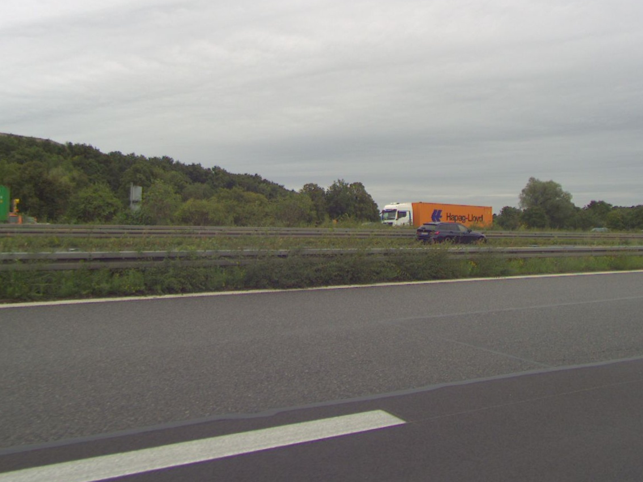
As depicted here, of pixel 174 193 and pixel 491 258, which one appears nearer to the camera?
pixel 491 258

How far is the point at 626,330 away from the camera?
816 centimetres

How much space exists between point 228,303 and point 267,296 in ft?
3.44

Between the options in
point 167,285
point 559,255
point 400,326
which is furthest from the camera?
point 559,255

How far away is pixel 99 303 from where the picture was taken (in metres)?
8.80

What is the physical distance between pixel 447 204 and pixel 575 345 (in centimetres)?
6035

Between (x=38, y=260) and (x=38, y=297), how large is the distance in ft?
2.11

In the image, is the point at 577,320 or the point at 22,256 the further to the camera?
the point at 22,256

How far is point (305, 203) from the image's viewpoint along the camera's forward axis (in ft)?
120

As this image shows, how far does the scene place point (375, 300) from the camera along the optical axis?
387 inches

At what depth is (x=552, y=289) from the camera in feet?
40.7

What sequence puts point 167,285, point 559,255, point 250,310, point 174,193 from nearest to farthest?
1. point 250,310
2. point 167,285
3. point 559,255
4. point 174,193

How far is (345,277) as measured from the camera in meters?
12.6

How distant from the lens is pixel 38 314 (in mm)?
7498

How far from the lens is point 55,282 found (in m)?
9.19

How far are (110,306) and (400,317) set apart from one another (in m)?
4.28

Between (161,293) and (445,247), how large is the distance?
7.94 meters

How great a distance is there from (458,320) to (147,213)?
23961 mm

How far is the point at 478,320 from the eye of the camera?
848 centimetres

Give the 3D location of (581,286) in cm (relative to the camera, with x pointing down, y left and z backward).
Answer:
(98, -584, -1313)

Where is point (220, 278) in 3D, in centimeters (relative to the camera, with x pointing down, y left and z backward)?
(70, 200, -1082)

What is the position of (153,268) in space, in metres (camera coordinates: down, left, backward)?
(0.50, 3.17, -10.34)

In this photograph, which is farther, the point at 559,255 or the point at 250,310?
the point at 559,255
